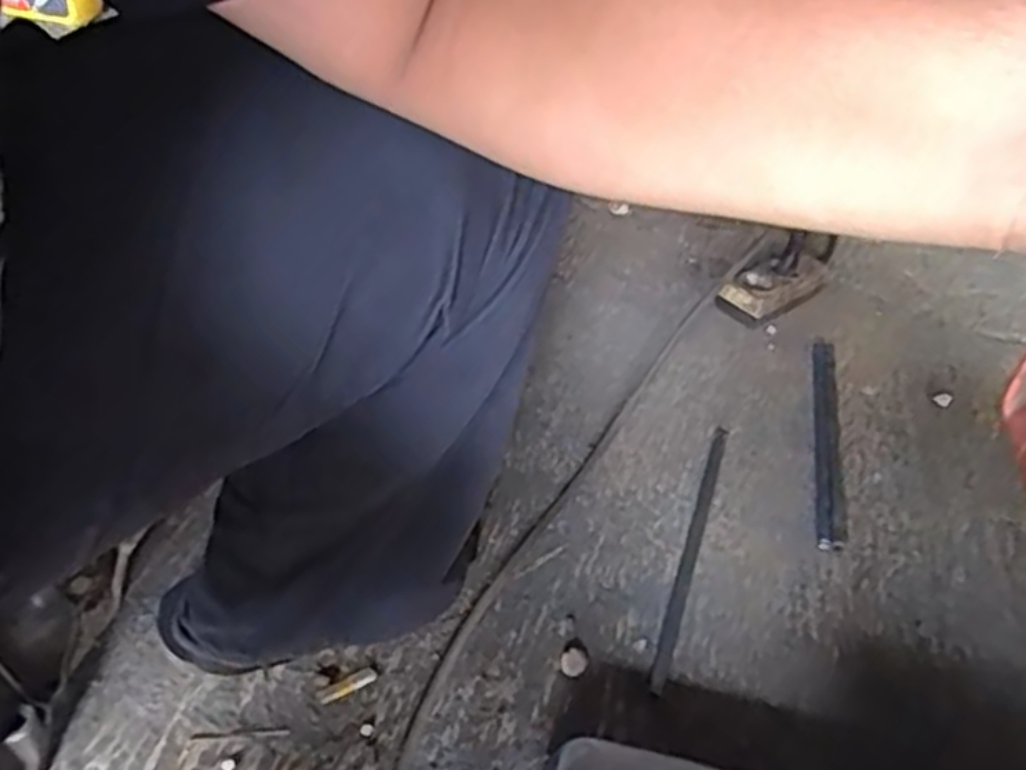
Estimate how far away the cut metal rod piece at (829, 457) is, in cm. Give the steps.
Endpoints: (827, 341), (831, 550)
Actual span ~ 20.4 cm
Span in the image = sqrt((831 - 827)**2 + (550 - 341)**2) = 209 px
Focal length ~ 890 px
Distance from the camera = focal length * actual span / span in the image = 890 * 20.4 / 209 = 86.9 cm
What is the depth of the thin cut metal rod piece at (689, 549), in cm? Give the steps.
Endpoints: (720, 427), (654, 695)
Actual span ~ 23.6 cm
Span in the image = sqrt((720 - 654)**2 + (695 - 427)**2) = 276 px
Distance from the camera = focal length * actual span / span in the image = 890 * 23.6 / 276 = 76.1 cm
